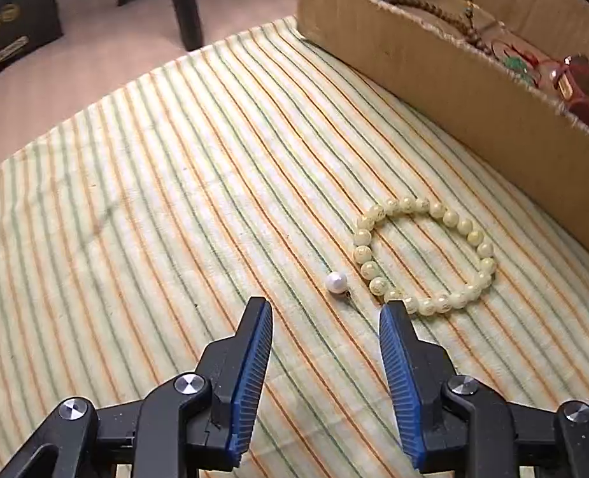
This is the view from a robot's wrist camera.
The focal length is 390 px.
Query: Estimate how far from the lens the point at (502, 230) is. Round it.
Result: 17 cm
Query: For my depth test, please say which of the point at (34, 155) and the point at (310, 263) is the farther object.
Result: the point at (34, 155)
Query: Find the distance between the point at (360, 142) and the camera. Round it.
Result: 20 cm
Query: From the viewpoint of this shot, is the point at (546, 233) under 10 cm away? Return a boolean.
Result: false
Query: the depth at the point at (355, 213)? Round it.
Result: 18 cm
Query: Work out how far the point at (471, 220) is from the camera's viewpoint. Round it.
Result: 17 cm
